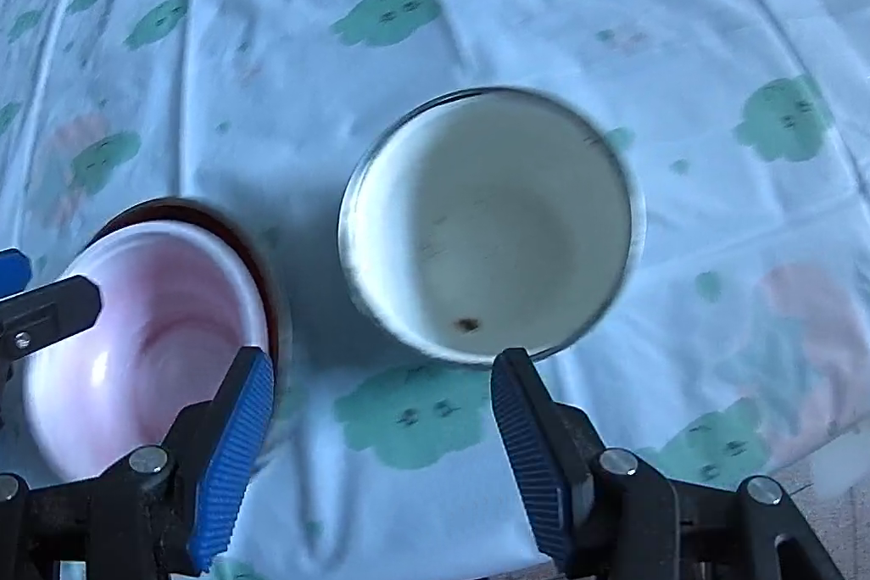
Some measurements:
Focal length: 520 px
Find the distance between the cream bowl at pixel column 492, row 234 and the pink bowl at pixel column 143, row 335. Answer: 17.2 centimetres
gripper aperture needed for the cream bowl at pixel column 492, row 234? Answer: 10.7 centimetres
